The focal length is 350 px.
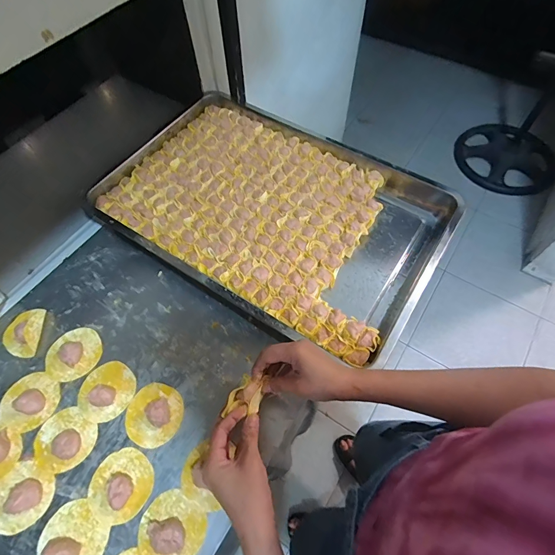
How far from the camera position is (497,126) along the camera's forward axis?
5.757 ft

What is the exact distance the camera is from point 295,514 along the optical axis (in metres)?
1.084

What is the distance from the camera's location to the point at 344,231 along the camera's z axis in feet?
1.953

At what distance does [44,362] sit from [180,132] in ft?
1.631

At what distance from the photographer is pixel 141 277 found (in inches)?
23.51

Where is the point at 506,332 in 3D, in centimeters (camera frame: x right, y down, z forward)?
(86.8, 20.9, 132.4)

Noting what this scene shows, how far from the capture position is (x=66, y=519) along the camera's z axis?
43.0 centimetres

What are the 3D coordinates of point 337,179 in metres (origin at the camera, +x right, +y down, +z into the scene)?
(0.113, -0.183, 0.652)

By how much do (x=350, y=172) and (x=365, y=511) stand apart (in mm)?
536

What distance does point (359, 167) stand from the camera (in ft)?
2.188

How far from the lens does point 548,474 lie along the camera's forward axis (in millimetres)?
177

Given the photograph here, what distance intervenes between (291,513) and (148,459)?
82.2 centimetres

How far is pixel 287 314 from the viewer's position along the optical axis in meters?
0.526

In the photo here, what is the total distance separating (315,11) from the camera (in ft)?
3.630

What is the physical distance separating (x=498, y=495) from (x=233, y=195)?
22.16 inches

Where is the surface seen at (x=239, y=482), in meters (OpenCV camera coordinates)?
(-0.039, 0.212, 0.362)

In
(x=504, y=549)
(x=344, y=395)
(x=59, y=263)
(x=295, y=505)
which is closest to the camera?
(x=504, y=549)

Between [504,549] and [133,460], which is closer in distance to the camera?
[504,549]

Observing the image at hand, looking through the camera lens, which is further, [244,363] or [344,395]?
[244,363]

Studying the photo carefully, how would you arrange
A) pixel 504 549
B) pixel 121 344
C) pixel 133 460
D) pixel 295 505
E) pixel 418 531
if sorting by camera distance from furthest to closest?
pixel 295 505, pixel 121 344, pixel 133 460, pixel 418 531, pixel 504 549

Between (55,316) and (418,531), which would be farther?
(55,316)

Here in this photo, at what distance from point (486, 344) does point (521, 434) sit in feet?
4.201

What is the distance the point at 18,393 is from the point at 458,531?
22.44 inches
